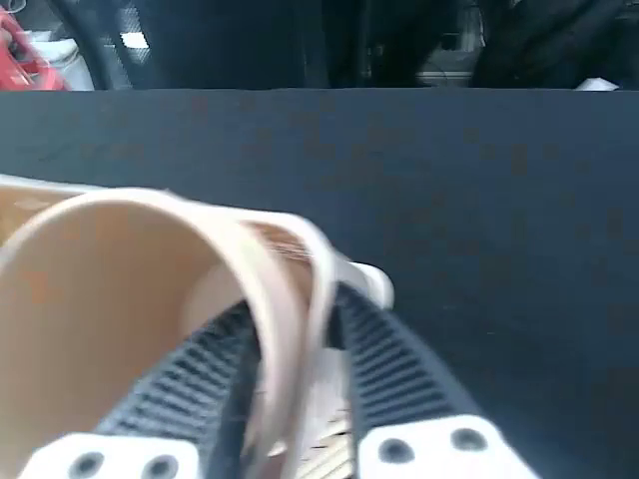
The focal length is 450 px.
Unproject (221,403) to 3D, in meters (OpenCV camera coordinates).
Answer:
(-0.018, 0.033, 0.088)

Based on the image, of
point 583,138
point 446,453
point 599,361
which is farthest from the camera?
point 583,138

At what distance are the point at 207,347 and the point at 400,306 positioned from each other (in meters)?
0.200

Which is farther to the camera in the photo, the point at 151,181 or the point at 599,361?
the point at 151,181

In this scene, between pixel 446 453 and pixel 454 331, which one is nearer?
pixel 446 453

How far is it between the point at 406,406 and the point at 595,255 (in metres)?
0.256

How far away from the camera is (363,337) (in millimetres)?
105

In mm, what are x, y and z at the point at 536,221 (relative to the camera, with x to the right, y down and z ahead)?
(150, -8, 306)

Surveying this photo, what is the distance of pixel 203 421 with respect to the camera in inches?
3.30

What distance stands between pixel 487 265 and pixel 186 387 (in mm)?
243

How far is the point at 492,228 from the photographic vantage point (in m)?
0.308

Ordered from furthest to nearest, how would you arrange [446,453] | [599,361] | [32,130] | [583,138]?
[32,130] > [583,138] > [599,361] > [446,453]

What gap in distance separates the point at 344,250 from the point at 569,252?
0.469 feet

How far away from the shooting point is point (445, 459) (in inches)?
2.85

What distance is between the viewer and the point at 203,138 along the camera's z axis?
0.411m

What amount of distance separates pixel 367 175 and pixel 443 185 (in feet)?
0.188

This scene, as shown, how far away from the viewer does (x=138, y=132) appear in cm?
43.2

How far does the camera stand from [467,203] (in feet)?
1.058

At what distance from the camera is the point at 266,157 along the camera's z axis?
1.256 feet

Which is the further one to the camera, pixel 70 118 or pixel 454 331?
pixel 70 118

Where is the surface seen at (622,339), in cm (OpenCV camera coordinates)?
(17.3, 6.0, 25.5)

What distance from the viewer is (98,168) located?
412 millimetres

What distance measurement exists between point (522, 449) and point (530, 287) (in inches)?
3.72
